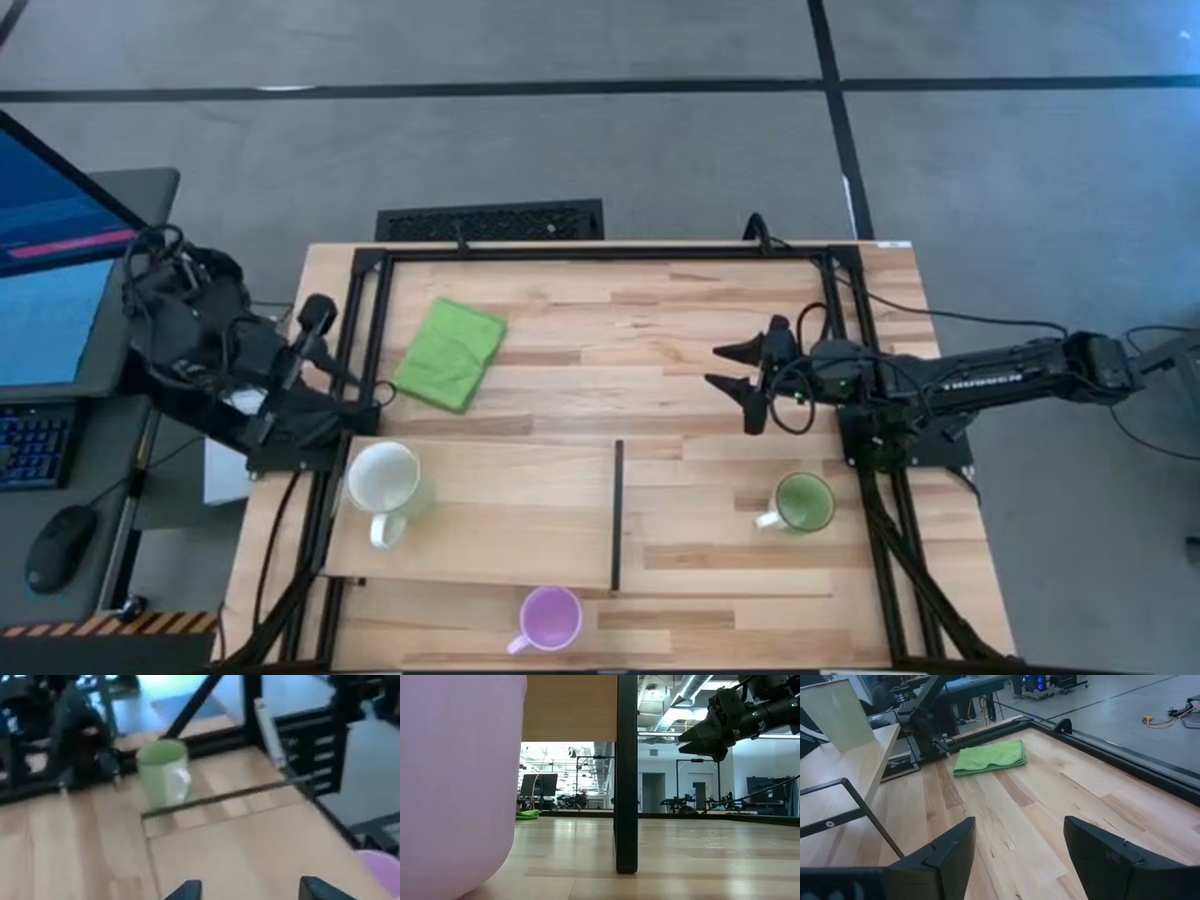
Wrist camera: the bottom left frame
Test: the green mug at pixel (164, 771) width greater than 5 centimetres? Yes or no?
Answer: Yes
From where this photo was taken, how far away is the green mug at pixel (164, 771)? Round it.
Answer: Seen from the camera, the green mug at pixel (164, 771) lies at a depth of 70 centimetres.
